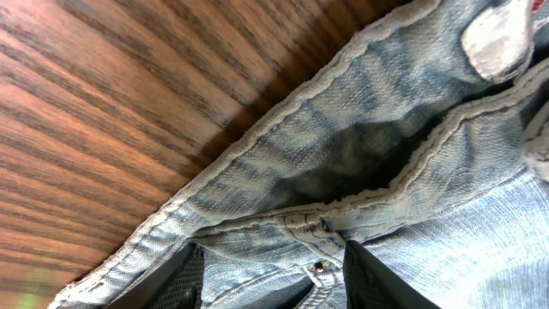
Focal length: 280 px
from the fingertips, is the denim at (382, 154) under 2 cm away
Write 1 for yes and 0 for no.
0

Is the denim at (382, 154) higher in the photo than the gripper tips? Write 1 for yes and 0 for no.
1

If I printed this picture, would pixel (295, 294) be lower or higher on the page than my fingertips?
lower

